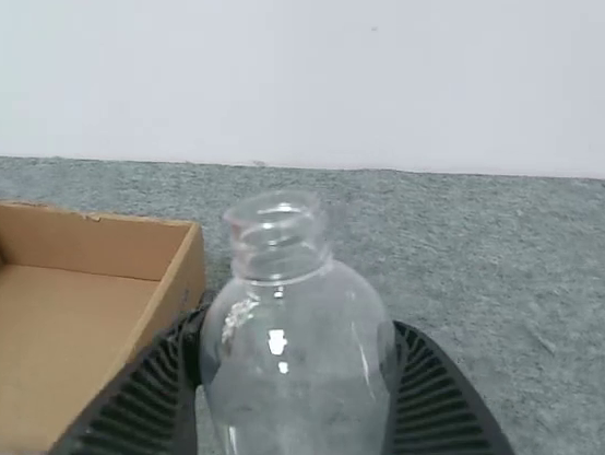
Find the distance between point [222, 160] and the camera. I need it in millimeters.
about 492 millimetres
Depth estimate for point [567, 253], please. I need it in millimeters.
about 385 millimetres
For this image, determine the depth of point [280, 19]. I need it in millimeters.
about 417 millimetres
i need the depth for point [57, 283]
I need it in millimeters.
about 333 millimetres
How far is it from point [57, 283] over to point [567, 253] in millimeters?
about 375 millimetres
